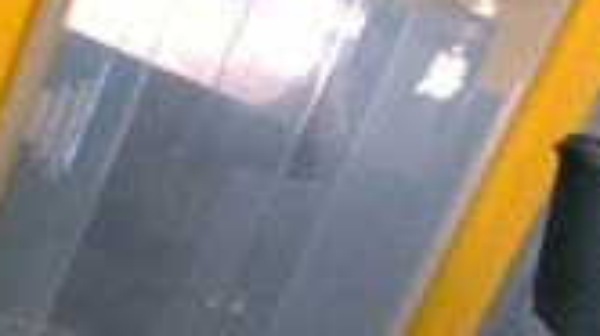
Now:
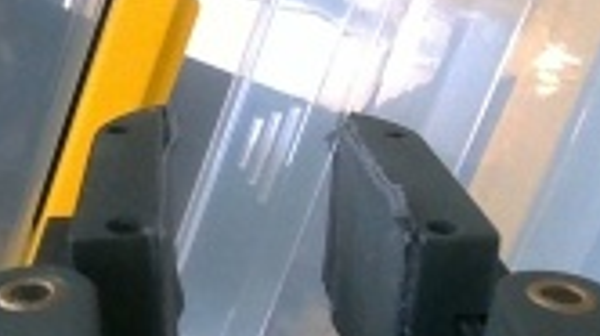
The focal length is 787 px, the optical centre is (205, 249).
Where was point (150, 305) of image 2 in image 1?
on the gripper
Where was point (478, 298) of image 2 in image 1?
on the gripper
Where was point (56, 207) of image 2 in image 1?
out of view
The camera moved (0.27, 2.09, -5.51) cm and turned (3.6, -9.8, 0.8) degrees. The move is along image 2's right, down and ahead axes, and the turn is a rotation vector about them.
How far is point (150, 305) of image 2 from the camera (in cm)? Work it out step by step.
In image 1: it moves with the camera, so can't triangulate
Depth by eye ≈ 8.4 cm
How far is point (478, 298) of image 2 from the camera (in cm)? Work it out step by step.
In image 1: it moves with the camera, so can't triangulate
Depth by eye ≈ 8.4 cm
